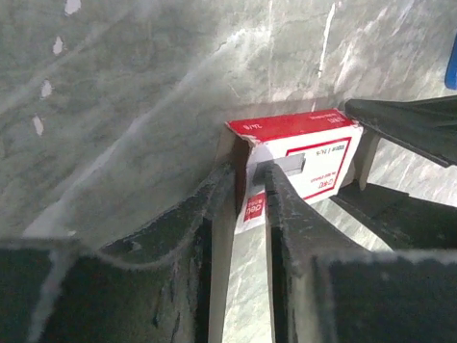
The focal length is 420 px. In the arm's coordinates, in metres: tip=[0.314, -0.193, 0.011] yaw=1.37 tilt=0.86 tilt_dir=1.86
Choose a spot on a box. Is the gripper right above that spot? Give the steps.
Box: pixel (308, 141)
Going straight down, the gripper lands at: (249, 168)
Offset right in the picture ~ 0.025 m
Offset up in the picture ~ 0.003 m
Picture right, in the arm's axes = (cos(yaw), sin(yaw)) = (cos(1.37), sin(1.37)) = (0.199, 0.980)
Picture up, in the arm's axes = (-sin(yaw), cos(yaw)) = (-0.980, 0.199)
Move = offset right * picture right + offset up * picture up = 0.025 * (0.199, 0.980) + 0.003 * (-0.980, 0.199) = (0.002, 0.025) m
New position = tip + move = (0.314, -0.193) + (0.002, 0.025) = (0.316, -0.168) m
Length of the move = sqrt(0.002**2 + 0.025**2) = 0.025 m
Lined up (within 0.02 m)? 0.025 >= 0.02, so no
